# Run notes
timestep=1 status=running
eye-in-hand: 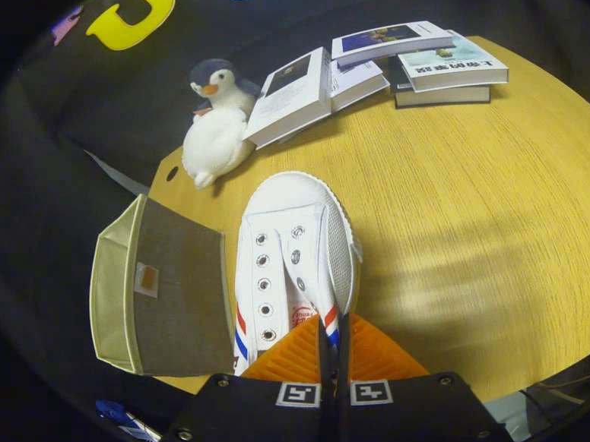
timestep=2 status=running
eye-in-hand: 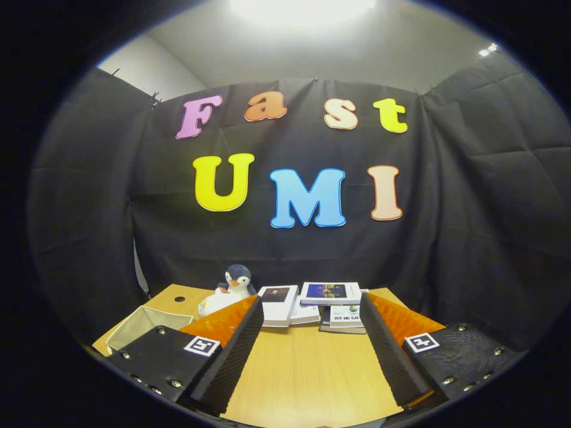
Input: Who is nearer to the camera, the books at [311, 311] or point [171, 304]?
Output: books at [311, 311]
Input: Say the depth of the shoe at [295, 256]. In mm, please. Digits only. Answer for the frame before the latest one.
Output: 151
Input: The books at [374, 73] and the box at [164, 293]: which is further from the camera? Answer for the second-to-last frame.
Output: books
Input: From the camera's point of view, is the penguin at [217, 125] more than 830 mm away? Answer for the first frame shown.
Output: No.
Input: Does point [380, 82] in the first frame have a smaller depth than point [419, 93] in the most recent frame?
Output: Yes.
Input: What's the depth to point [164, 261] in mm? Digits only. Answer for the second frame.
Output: 1023
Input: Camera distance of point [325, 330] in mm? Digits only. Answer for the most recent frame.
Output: 558
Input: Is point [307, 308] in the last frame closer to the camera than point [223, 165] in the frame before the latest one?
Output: No.
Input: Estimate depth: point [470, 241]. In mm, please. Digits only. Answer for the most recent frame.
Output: 588
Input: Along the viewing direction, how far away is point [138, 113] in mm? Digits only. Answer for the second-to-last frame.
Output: 730
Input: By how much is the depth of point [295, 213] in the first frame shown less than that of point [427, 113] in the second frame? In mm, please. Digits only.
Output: 637
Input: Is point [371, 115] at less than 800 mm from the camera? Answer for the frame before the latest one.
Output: Yes.
